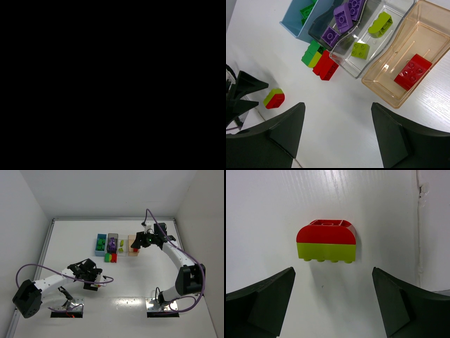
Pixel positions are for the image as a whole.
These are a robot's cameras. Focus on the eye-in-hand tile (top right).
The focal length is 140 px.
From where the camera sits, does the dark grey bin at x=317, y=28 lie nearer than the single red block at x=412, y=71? No
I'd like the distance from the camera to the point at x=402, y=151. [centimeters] Depth: 8 centimeters.
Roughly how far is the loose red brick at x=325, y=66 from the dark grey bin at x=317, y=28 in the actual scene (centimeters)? Just about 9 centimeters.
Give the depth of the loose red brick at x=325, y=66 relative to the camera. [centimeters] Looks like 33 centimeters.
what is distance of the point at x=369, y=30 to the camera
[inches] Roughly 11 inches from the viewpoint.
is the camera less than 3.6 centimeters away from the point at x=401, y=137 No
